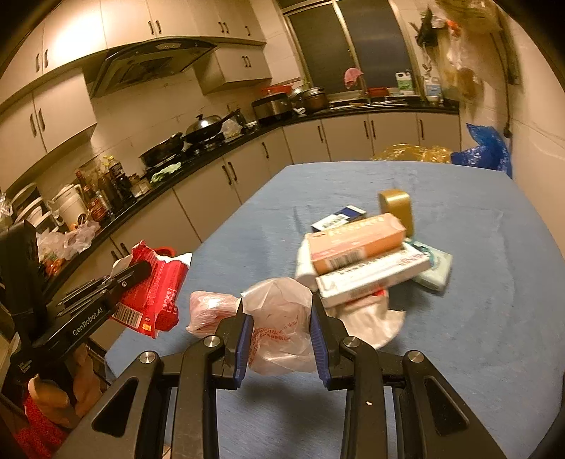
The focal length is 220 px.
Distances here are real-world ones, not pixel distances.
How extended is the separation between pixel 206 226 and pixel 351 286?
1089 millimetres

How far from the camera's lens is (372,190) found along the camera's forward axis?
1.335ft

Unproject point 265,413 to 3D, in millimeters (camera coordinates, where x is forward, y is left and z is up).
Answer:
(149, 12, -152)

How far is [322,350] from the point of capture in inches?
3.03

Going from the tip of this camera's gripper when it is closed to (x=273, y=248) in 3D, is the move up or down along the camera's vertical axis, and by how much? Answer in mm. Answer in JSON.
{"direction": "up", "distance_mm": 29}

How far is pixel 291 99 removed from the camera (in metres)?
1.72

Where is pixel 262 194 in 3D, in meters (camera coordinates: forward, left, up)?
(0.536, 0.041, 0.125)

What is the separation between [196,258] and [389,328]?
0.34 metres

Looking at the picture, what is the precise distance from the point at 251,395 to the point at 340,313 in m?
0.12

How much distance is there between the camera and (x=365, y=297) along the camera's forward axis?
0.18m

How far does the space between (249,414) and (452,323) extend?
21.7 centimetres

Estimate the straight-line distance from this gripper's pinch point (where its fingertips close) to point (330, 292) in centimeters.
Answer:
6.8

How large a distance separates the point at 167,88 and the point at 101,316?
6.045 ft

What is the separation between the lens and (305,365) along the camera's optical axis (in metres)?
0.11

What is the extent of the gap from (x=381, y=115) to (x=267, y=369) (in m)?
1.65

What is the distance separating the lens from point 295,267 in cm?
29.5

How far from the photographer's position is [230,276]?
1.042 ft

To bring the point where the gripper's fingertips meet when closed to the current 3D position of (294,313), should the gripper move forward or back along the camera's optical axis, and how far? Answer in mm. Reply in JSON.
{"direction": "back", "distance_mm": 21}

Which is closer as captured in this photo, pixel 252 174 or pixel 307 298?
pixel 307 298

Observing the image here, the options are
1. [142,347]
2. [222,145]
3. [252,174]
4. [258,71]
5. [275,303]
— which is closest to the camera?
[275,303]

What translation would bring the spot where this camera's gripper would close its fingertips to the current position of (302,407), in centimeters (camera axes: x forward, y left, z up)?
(1.8, -2.0, -10.6)

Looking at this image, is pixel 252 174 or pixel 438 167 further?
pixel 252 174

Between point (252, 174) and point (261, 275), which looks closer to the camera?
point (261, 275)

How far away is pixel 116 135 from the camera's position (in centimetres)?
98.9

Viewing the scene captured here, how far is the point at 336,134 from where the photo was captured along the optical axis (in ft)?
4.86

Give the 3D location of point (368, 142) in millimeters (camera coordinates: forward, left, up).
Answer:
(1393, -674, 757)

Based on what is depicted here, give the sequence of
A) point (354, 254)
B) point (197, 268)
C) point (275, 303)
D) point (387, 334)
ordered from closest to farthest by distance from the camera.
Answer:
point (275, 303) → point (387, 334) → point (354, 254) → point (197, 268)
